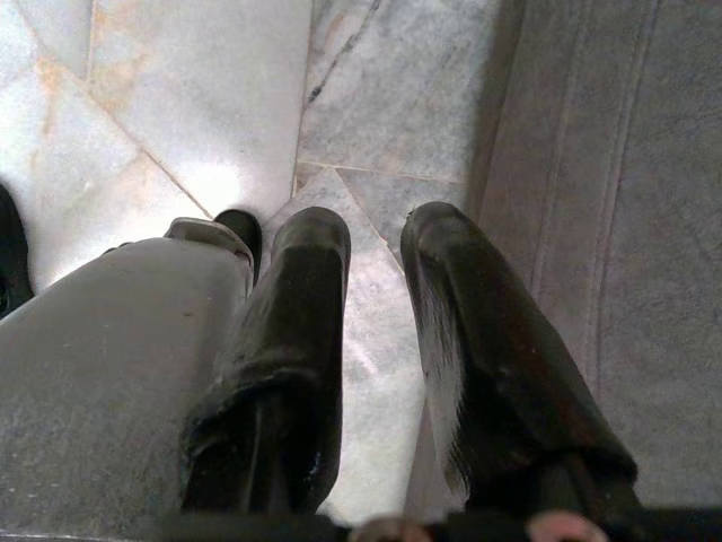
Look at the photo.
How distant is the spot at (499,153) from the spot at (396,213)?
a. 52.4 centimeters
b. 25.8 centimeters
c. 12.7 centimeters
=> b.
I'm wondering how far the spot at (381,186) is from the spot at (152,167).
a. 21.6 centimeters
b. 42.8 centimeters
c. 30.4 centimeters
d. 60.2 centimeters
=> c.
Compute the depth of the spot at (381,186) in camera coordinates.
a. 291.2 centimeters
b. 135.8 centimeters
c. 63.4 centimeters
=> c.
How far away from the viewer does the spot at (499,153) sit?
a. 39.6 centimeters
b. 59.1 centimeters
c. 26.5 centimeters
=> a.
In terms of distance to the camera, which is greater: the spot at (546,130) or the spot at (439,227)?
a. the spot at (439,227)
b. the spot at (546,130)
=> b.
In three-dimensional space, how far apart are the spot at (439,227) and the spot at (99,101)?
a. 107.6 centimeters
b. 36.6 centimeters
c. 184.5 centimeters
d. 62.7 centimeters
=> d.
